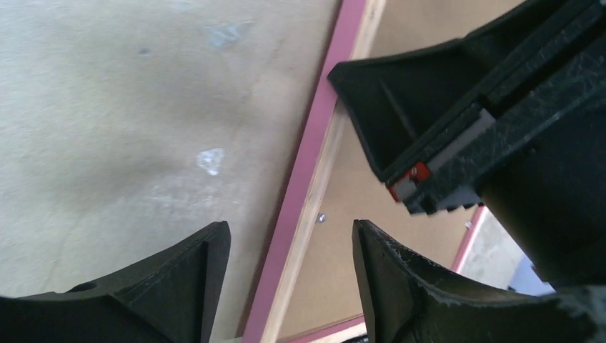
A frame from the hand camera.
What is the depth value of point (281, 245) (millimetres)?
220

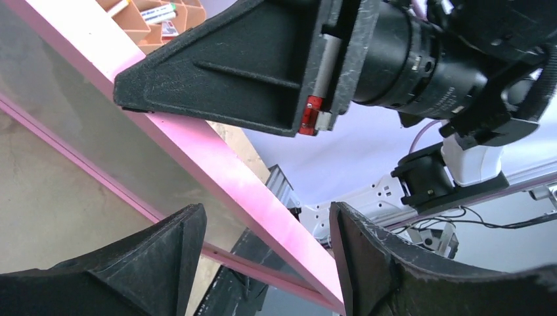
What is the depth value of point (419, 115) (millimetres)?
196

